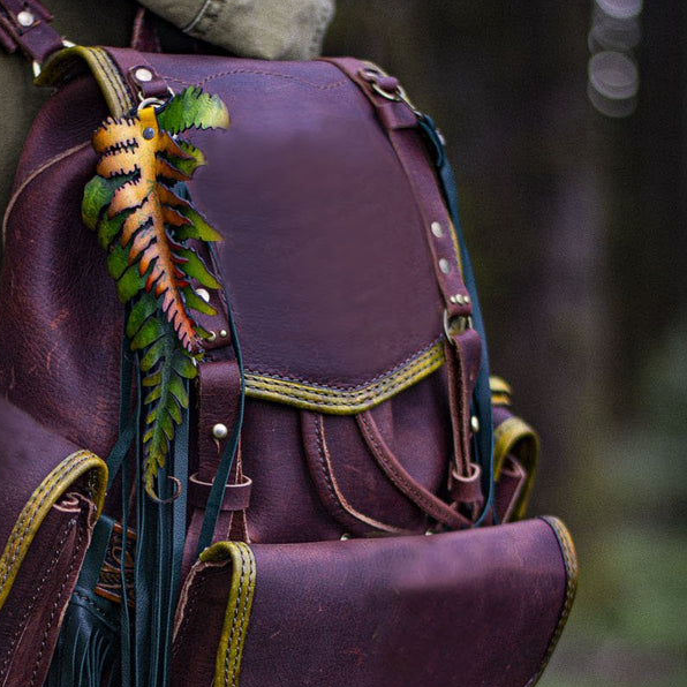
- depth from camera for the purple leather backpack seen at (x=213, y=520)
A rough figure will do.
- About 968 millimeters
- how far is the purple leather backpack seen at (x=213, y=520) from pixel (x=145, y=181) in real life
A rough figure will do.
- About 175 millimeters
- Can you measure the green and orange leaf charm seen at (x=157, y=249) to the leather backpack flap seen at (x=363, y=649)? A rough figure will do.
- About 232 millimeters
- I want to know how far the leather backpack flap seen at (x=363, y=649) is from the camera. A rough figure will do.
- About 983 millimeters
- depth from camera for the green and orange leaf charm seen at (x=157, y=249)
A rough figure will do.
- About 947 millimeters
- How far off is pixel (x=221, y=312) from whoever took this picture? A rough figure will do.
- About 970 millimeters
